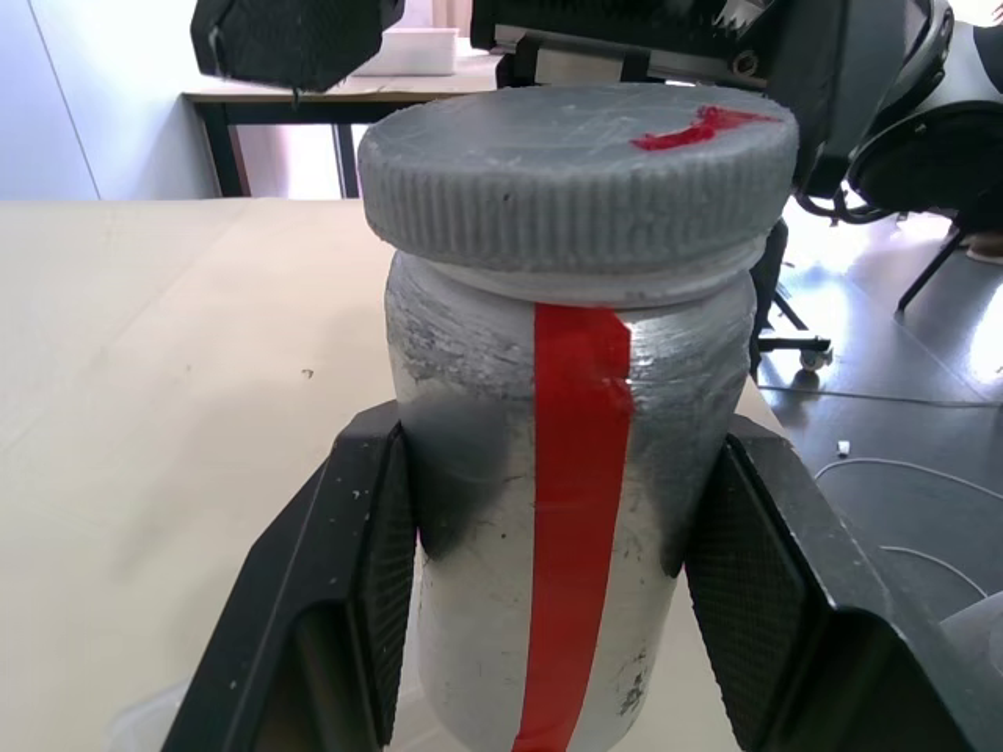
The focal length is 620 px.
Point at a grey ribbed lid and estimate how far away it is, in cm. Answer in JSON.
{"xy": [510, 179], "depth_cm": 5.5}
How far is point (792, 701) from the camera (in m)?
0.06
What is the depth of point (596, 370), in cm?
6.2
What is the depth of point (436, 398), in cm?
6.9
